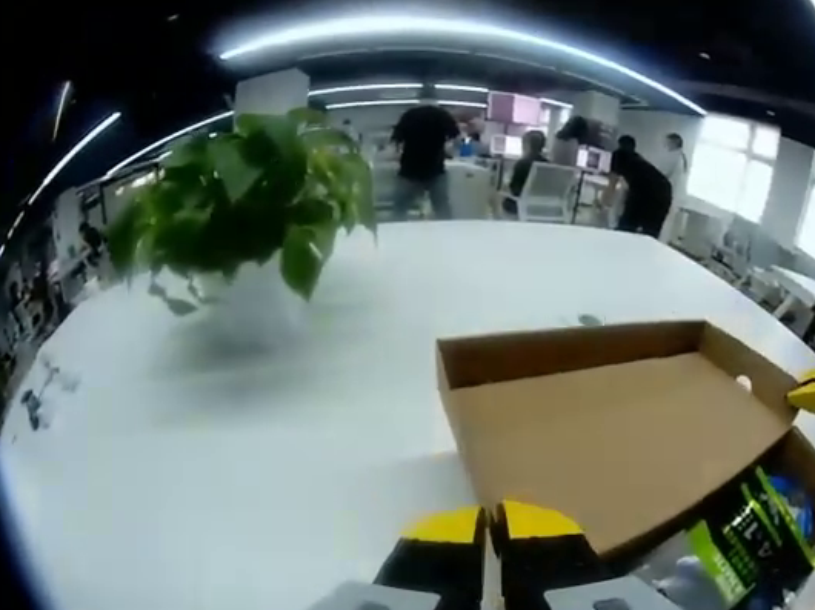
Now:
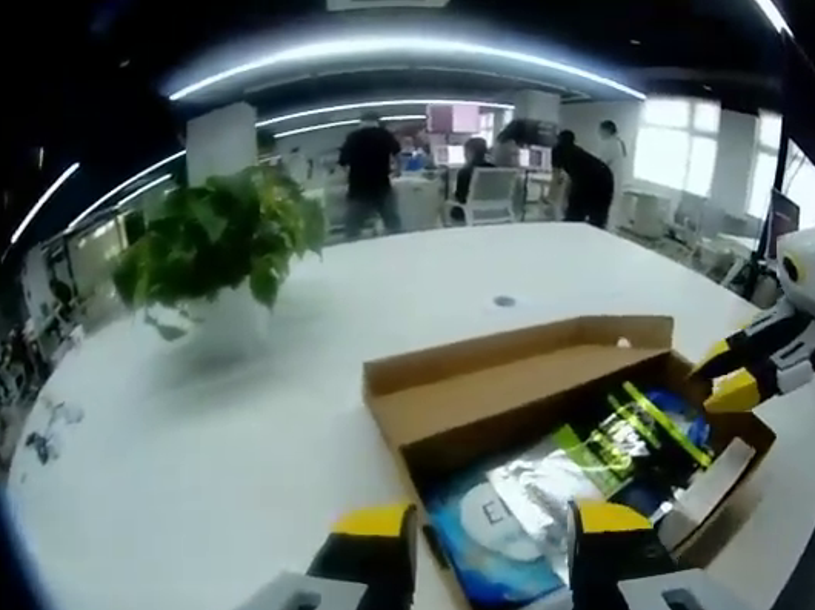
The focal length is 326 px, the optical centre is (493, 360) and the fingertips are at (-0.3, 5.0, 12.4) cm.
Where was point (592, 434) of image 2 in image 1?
[724, 529]
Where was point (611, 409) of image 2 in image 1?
[743, 499]
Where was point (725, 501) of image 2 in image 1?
out of view
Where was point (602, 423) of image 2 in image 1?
[735, 518]
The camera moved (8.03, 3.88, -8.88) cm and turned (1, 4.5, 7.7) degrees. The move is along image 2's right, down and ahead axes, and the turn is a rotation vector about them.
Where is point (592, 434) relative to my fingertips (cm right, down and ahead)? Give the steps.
Match in image 1: (724, 529)
Lens distortion: too large to triangulate
Depth by eye ~ 26.2 cm
Right of the camera ~ 8.4 cm
Down from the camera ~ 6.2 cm
From the fingertips = (right, down, depth) - fingertips = (8.4, 6.2, 26.2) - (-0.3, 5.0, 12.4) = (8.7, 1.2, 13.8) cm
Between the fingers? no
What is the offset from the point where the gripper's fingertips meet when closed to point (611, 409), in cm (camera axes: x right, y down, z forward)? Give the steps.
Match in image 1: (743, 499)
Lens distortion: too large to triangulate
Depth by eye ~ 27.6 cm
Right of the camera ~ 10.6 cm
Down from the camera ~ 4.4 cm
From the fingertips = (right, down, depth) - fingertips = (10.6, 4.4, 27.6) - (-0.3, 5.0, 12.4) = (10.9, -0.6, 15.2) cm
Between the fingers? no
